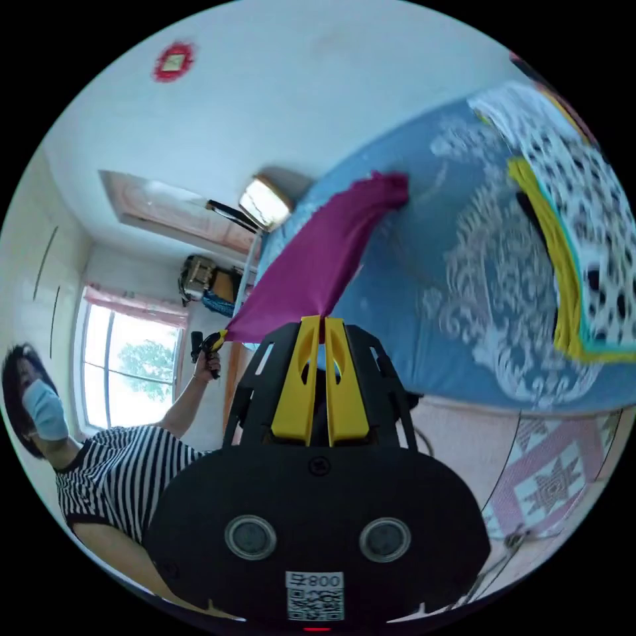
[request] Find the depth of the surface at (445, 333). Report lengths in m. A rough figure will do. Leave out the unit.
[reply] 0.31
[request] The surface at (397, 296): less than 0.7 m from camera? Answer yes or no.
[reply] Yes
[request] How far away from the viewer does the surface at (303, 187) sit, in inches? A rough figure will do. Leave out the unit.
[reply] 42
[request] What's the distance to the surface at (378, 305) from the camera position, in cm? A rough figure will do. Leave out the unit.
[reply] 46
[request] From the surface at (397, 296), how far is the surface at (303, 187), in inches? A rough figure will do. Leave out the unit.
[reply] 44
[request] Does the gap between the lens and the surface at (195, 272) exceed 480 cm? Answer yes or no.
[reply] No
